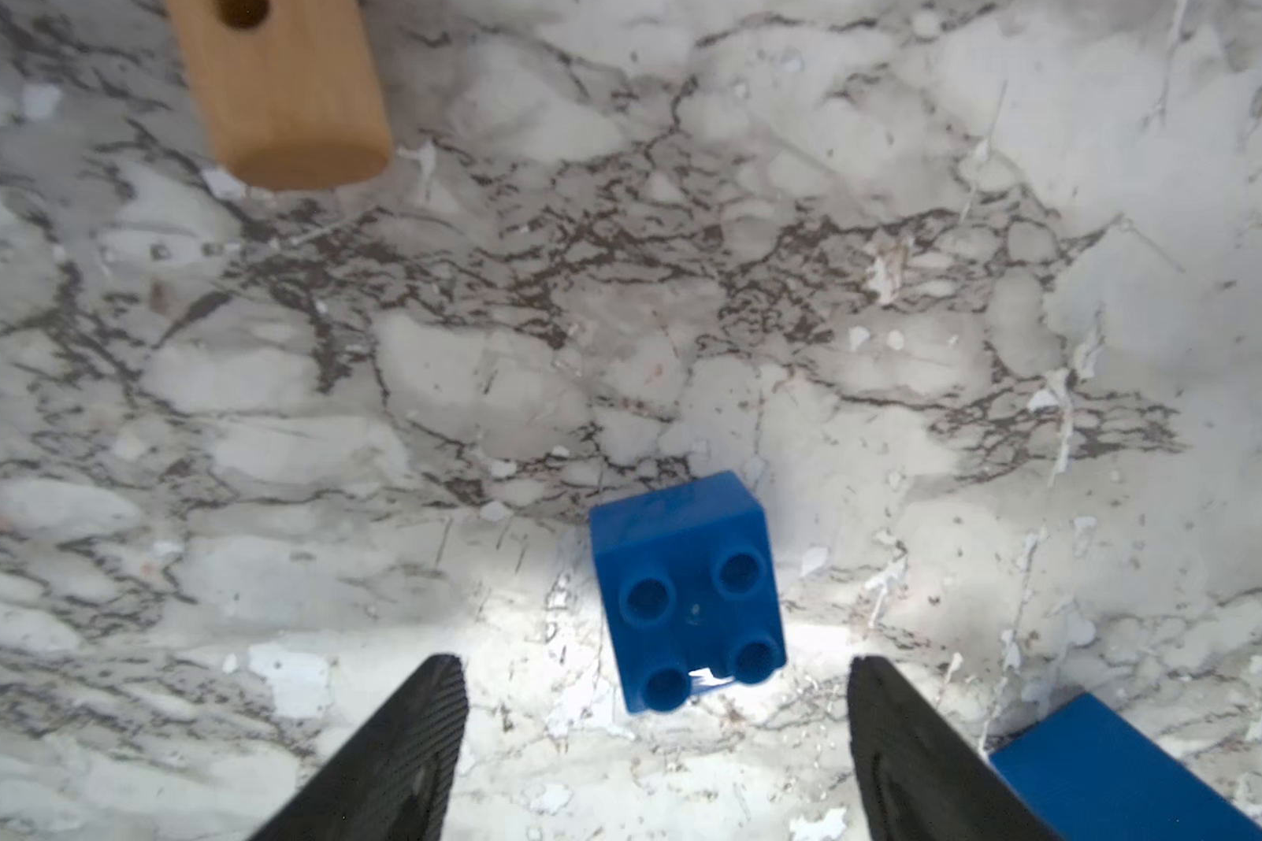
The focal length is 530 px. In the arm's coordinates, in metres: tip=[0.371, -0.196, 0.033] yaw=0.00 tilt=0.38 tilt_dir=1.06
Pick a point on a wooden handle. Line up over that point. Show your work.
Wooden handle: pixel (268, 35)
Where the gripper would land: (650, 677)
Offset right in the image ≈ -0.051 m
Offset up in the image ≈ 0.094 m
Image right, in the arm's axes = (cos(yaw), sin(yaw)) = (cos(0.00), sin(0.00)) = (1.000, 0.000)
Image up, in the arm's axes = (-sin(yaw), cos(yaw)) = (0.000, 1.000)
Move = offset right × image right + offset up × image up = -0.051 × (1.000, 0.000) + 0.094 × (0.000, 1.000) = (-0.051, 0.094) m
Goal = tip + move = (0.371, -0.196) + (-0.051, 0.094) = (0.320, -0.102) m
Length of the move = √((-0.051)² + 0.094²) = 0.107 m
Lined up to begin with (within 0.02 m)? 0.107 ≥ 0.02, so no
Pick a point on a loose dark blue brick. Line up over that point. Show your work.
Loose dark blue brick: pixel (685, 591)
Where the gripper would land: (650, 677)
Offset right in the image ≈ 0.006 m
Offset up in the image ≈ 0.016 m
Image right, in the arm's axes = (cos(yaw), sin(yaw)) = (cos(0.00), sin(0.00)) = (1.000, 0.000)
Image up, in the arm's axes = (-sin(yaw), cos(yaw)) = (0.000, 1.000)
Move = offset right × image right + offset up × image up = 0.006 × (1.000, 0.000) + 0.016 × (0.000, 1.000) = (0.006, 0.016) m
Goal = tip + move = (0.371, -0.196) + (0.006, 0.016) = (0.377, -0.180) m
Length of the move = √(0.006² + 0.016²) = 0.017 m
Lined up to begin with (within 0.02 m)? 0.017 < 0.02, so yes
